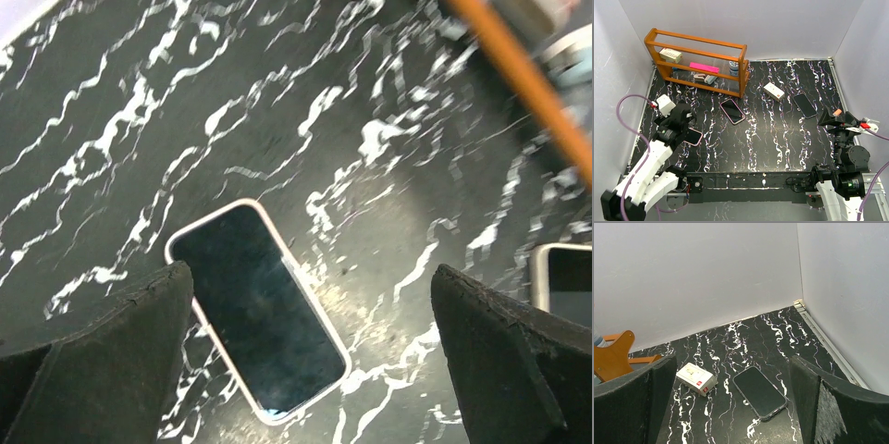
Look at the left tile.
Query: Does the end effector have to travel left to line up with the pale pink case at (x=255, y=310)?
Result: Yes
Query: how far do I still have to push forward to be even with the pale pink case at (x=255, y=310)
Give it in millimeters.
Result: 56
